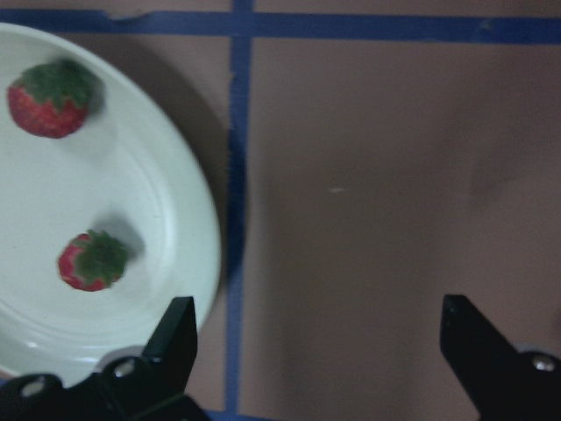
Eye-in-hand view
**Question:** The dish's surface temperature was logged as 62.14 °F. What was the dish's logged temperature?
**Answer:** 62.14 °F

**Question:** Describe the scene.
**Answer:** A pale round dish sits at the left on a brownish surface marked with blue lines, holding red fruit with leafy green tops. Dark gripper fingers with metal screws reach in from the bottom corners. The rest of the surface is mostly bare.

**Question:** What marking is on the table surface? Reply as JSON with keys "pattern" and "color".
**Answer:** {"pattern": "straight crossing lines", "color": "blue"}

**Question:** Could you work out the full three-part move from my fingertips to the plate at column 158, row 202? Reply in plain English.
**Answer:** Shift 77 millimeters left, 32 millimeters up and 50 millimeters forward.

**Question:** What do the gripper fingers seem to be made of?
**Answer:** They look like black plastic fastened with metal screws.

